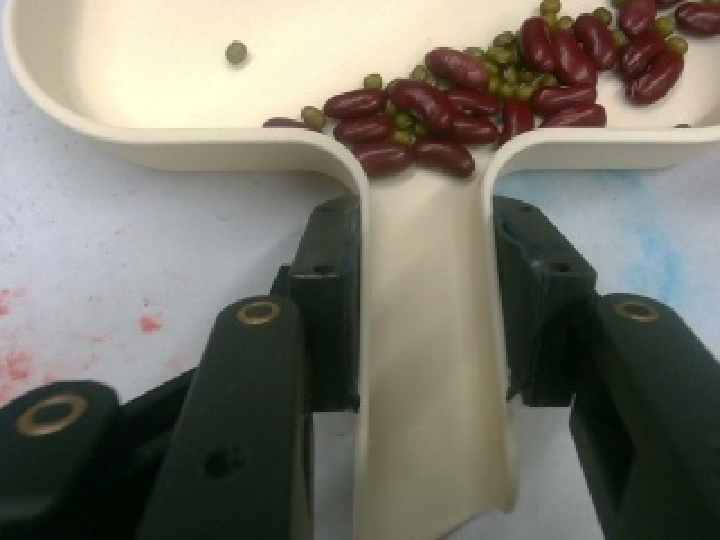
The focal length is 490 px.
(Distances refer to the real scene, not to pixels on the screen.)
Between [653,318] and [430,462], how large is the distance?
5.1 cm

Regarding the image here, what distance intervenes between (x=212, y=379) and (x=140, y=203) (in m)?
0.075

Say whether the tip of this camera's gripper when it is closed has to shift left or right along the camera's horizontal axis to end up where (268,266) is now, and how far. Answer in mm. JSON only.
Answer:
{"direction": "left", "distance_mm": 33}

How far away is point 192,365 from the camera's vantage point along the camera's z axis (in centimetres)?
10.7

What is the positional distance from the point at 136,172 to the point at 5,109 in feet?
0.120

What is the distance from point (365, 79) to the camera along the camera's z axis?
0.375 ft

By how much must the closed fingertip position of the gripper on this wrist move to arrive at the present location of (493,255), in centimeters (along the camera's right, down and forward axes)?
(1.2, 0.2, -1.8)

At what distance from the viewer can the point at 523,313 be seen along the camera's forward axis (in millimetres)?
76

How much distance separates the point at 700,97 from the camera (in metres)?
0.111

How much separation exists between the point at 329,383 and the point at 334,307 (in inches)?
0.50

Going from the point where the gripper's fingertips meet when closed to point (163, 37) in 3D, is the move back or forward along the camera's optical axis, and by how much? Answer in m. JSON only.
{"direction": "forward", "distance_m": 0.019}

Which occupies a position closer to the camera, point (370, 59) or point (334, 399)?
point (334, 399)

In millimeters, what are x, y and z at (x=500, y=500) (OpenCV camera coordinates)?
(26, 43, 88)

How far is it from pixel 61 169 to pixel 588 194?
12.4cm

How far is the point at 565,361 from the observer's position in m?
0.072

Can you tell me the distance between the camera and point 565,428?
0.315 feet

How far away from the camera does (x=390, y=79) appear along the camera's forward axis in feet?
0.393

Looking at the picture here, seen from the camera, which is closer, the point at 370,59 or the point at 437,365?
the point at 437,365

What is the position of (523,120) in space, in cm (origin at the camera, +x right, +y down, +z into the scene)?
(3.6, -3.3, 10.4)

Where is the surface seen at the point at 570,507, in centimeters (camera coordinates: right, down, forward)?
(4.3, 4.9, 9.7)

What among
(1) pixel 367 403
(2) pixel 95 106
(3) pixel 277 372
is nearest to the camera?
(3) pixel 277 372

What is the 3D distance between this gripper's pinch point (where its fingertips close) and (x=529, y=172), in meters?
0.031

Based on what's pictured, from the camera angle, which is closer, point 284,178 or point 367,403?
point 367,403

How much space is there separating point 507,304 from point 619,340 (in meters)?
0.025

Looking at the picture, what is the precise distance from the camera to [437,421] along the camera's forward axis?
0.097 metres

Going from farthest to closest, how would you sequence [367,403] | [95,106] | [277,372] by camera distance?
[95,106] → [367,403] → [277,372]

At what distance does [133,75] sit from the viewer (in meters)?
0.121
